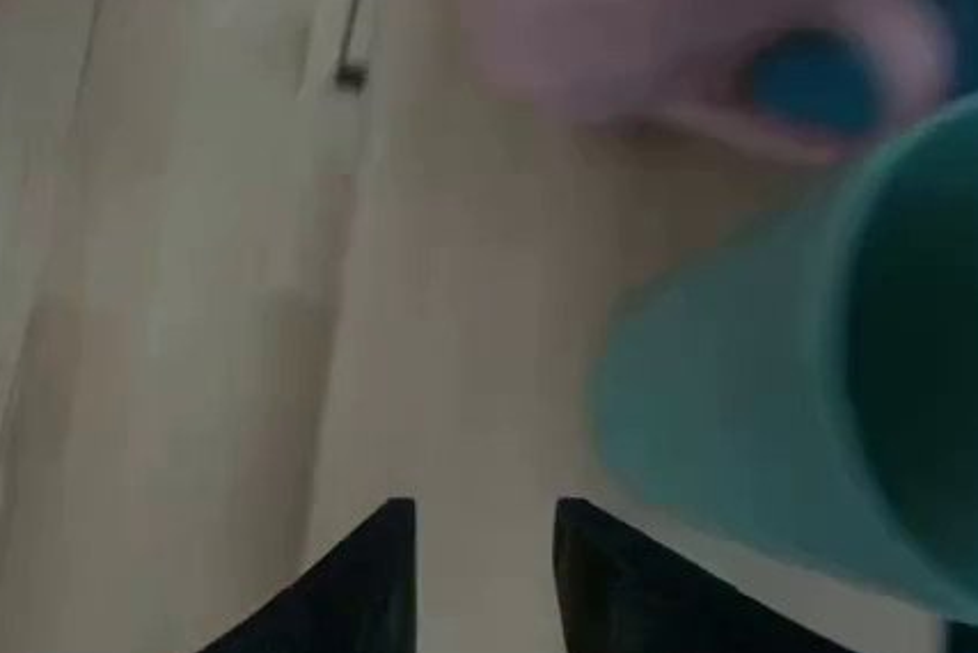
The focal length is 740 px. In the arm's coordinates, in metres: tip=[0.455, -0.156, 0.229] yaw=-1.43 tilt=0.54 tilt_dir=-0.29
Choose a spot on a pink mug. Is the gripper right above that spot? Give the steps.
Pink mug: pixel (619, 56)
Spot straight below the gripper: (329, 523)
Error right in the picture ~ 0.042 m
Error up in the picture ~ 0.104 m
Picture right, in the arm's axes = (cos(yaw), sin(yaw)) = (cos(-1.43), sin(-1.43)) = (0.140, -0.990)
Picture up, in the arm's axes = (-sin(yaw), cos(yaw)) = (0.990, 0.140)
Move = error right * picture right + error up * picture up = 0.042 * (0.140, -0.990) + 0.104 * (0.990, 0.140) = (0.109, -0.027) m
Goal = tip + move = (0.455, -0.156) + (0.109, -0.027) = (0.564, -0.183) m
Distance to move = sqrt(0.109**2 + (-0.027)**2) = 0.112 m
Lined up (within 0.02 m)? 0.112 >= 0.02, so no
